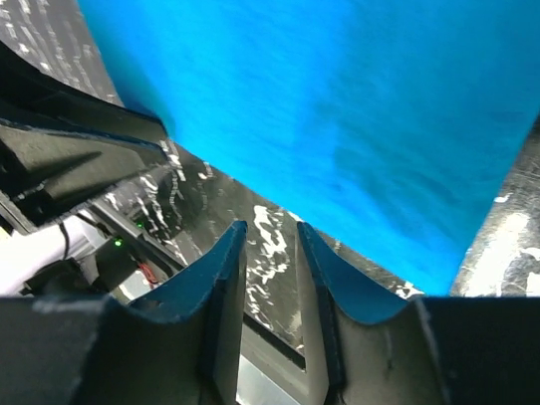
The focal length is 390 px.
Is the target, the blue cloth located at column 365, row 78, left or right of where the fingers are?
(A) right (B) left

A

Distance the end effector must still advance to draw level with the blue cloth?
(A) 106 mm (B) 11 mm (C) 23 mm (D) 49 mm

C

